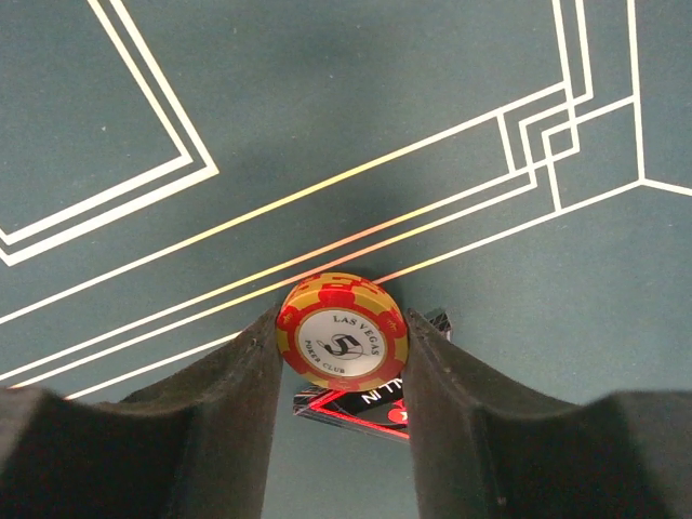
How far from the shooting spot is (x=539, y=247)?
0.477ft

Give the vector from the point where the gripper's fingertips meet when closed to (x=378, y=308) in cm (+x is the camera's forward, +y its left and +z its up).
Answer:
(-2.5, -1.1, 0.7)

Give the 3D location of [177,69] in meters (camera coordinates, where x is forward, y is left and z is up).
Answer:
(0.113, 0.045, 0.052)

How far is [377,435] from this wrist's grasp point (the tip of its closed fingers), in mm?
60

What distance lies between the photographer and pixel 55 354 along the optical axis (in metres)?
0.155

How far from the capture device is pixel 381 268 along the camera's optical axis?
5.74 inches

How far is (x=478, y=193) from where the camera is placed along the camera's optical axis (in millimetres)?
135

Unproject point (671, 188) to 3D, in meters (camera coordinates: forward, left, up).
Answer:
(0.138, -0.107, 0.025)

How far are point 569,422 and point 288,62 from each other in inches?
4.22

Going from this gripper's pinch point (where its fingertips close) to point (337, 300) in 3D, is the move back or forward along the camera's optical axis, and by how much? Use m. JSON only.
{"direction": "back", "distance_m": 0.026}

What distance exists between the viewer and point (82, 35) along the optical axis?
0.353 feet

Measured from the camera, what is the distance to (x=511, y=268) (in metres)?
0.149

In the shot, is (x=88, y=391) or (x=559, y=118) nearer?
(x=559, y=118)

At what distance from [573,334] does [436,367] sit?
0.327ft

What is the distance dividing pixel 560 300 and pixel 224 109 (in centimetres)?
13.3

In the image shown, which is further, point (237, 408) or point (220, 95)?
point (220, 95)

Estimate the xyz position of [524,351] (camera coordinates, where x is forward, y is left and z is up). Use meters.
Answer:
(0.168, -0.071, -0.035)

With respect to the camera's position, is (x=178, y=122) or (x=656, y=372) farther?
(x=656, y=372)

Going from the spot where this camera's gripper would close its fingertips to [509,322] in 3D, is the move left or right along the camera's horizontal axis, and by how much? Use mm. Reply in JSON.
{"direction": "right", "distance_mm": 63}

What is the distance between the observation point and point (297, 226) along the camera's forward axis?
0.448ft

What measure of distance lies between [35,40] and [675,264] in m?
0.212

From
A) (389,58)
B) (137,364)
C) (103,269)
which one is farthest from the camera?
(137,364)

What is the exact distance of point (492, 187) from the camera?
0.134 metres

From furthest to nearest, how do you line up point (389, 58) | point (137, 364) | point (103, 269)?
1. point (137, 364)
2. point (103, 269)
3. point (389, 58)

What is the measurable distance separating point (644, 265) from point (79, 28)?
0.192 m

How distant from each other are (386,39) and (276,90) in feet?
0.107

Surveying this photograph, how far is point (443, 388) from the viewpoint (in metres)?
0.085
